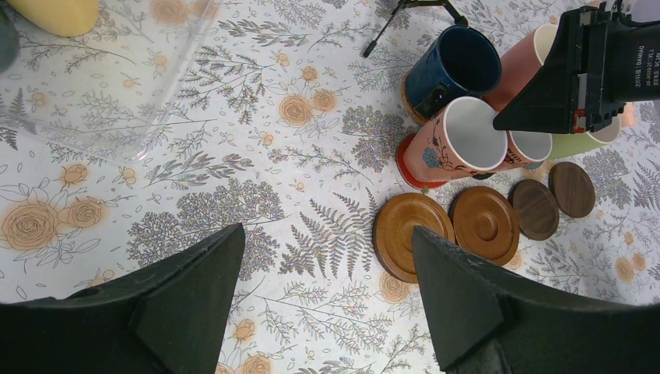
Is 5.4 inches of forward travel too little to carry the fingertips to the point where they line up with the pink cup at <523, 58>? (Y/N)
Y
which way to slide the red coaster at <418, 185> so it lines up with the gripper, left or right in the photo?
left
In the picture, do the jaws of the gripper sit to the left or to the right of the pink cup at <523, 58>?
left
